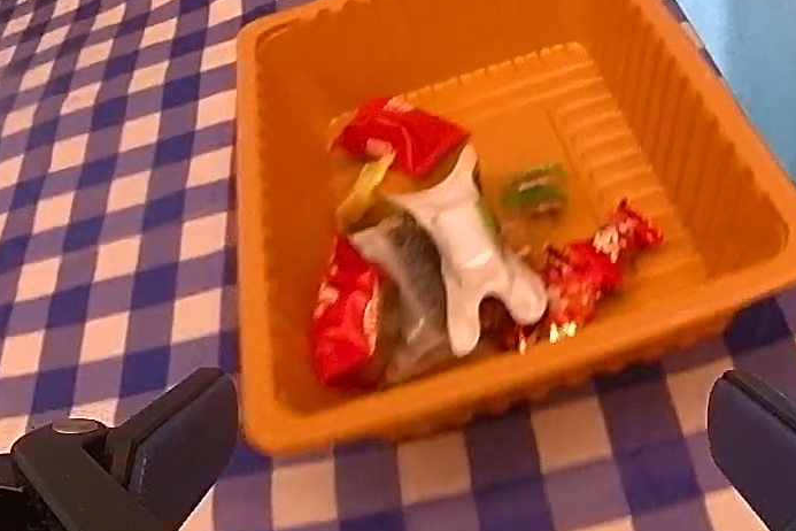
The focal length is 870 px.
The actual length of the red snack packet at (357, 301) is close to 52 mm.
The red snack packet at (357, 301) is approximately 33 mm in width.
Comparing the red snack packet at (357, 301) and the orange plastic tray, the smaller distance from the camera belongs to the red snack packet.
